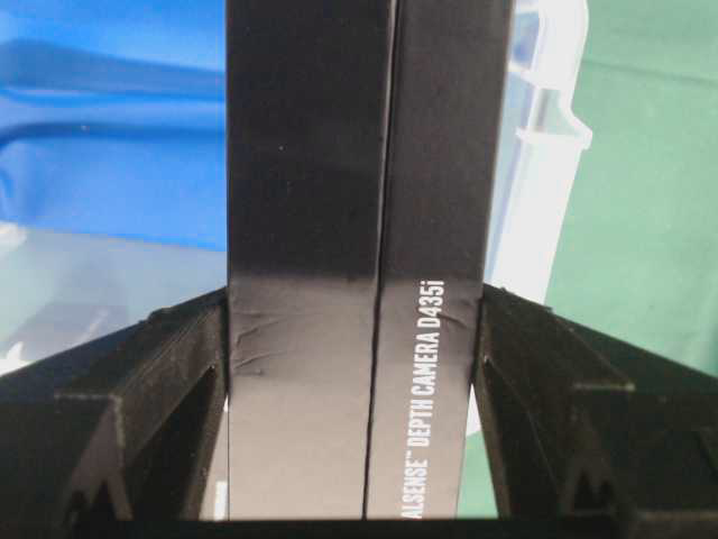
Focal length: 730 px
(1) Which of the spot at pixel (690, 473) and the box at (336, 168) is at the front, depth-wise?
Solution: spot at pixel (690, 473)
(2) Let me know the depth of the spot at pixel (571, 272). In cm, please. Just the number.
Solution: 45.9
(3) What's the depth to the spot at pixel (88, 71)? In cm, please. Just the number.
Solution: 39.7
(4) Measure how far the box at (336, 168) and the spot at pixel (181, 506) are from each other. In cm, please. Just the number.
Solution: 6.3
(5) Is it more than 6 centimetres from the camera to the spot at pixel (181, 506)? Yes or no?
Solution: yes
